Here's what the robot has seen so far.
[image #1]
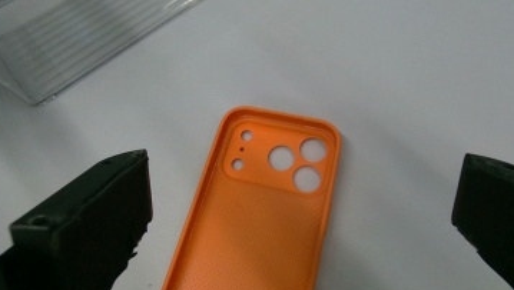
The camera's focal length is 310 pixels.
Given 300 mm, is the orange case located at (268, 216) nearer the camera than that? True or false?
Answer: true
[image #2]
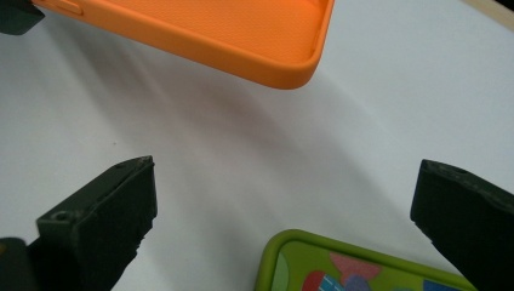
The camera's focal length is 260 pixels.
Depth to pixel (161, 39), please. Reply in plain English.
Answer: Maybe 94 mm.
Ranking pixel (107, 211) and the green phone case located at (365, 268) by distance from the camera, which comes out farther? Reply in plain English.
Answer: It's the green phone case located at (365, 268).
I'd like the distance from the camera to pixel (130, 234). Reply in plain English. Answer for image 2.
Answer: Around 71 mm.
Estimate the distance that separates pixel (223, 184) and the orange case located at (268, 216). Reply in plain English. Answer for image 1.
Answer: Just about 34 mm.
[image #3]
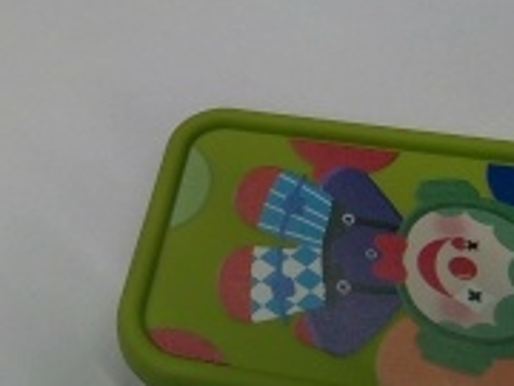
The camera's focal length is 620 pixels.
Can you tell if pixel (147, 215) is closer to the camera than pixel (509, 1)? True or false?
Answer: true
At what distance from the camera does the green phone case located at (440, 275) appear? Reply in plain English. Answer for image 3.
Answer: It's about 141 mm away.
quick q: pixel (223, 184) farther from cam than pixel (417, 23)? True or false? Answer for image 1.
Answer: false
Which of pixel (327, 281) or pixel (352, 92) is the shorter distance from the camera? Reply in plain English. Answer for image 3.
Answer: pixel (327, 281)
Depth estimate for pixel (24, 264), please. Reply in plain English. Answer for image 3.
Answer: Looks like 151 mm.
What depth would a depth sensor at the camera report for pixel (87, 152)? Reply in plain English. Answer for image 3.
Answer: Pixel (87, 152) sits about 173 mm away.
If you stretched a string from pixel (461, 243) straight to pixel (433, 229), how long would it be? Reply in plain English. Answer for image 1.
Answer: Just about 15 mm.
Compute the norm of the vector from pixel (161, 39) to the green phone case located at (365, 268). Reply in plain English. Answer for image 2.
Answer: Just about 138 mm.
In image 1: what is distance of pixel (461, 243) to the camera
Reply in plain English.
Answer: Looks like 163 mm.
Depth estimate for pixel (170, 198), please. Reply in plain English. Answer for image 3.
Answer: The camera is 152 mm from pixel (170, 198).
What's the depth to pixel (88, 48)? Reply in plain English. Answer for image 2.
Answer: I'd say 196 mm.
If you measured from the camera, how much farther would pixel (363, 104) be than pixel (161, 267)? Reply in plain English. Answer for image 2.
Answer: 65 mm, approximately.
